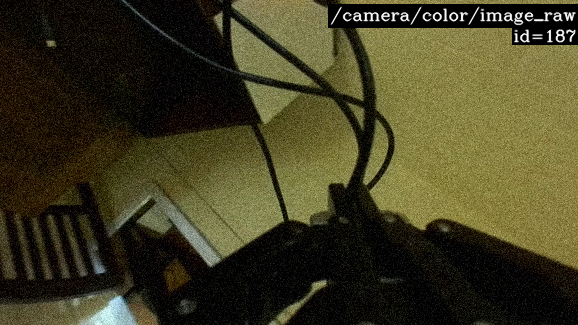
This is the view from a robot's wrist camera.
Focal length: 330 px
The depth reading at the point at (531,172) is 70.3 centimetres.
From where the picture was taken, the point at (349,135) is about 111.0 centimetres away.
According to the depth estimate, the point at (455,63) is 63.1 centimetres from the camera.
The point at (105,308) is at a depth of 117.3 centimetres.
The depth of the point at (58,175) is 79.8 centimetres.
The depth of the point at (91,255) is 105.2 centimetres.
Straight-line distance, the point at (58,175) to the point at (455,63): 91.5 centimetres.
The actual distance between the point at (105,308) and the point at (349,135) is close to 104.9 centimetres.
